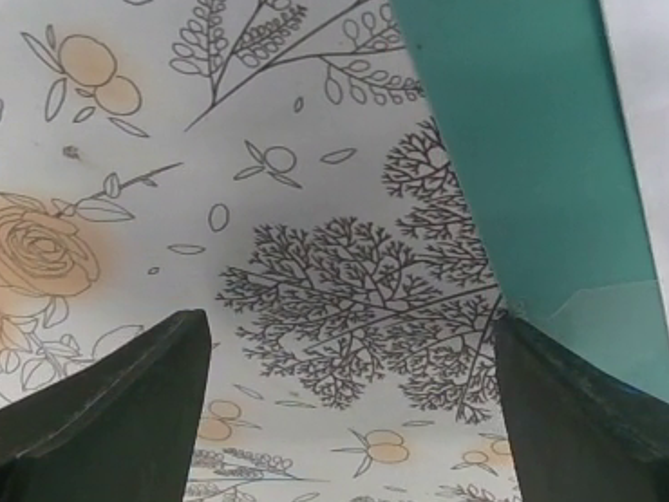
Relative to the camera, is the spot at <548, 242> farther off than the spot at <380, 22>? Answer in JSON.

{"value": true}

What's the depth to the spot at <326, 446> in centimetres? Answer in JSON.

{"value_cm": 18.9}

Could you estimate how far the spot at <297, 179> is from the camera in centimetres? Answer in JSON.

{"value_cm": 13.1}

What's the camera's distance to the spot at <653, 163> in centimetres? Answer in JSON.

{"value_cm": 11.7}

How far away does the spot at <49, 103> sit from the point where this was shot in centimetres? Answer in JSON.

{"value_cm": 12.9}

Please estimate how far the spot at <653, 163> lies from the spot at <380, 22>. Measure in centimetres. Answer in JSON.

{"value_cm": 5.2}

Tell me the distance from the viewpoint to the spot at <138, 94>. Measure in centimetres. Answer in JSON.

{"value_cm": 12.5}

